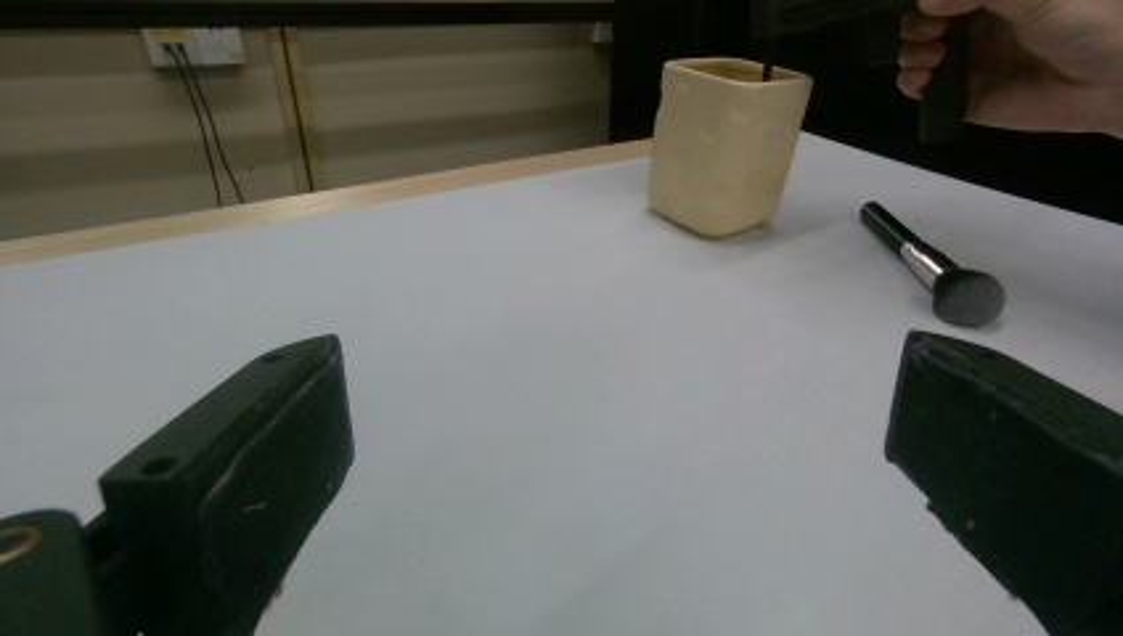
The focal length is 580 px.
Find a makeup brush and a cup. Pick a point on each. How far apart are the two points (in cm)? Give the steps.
Makeup brush: pixel (928, 266), depth ≈ 37.3 cm
Cup: pixel (727, 144), depth ≈ 37.3 cm
Gap in the image plane ≈ 15.4 cm
Depth gap = 37.3 - 37.3 = 0.0 cm
Distance = sqrt(gap in the image plane^2 + depth gap^2) = sqrt(15.4^2 + 0.0^2) = 15.4 cm
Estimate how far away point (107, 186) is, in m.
1.194
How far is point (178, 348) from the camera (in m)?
0.277
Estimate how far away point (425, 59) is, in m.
1.512
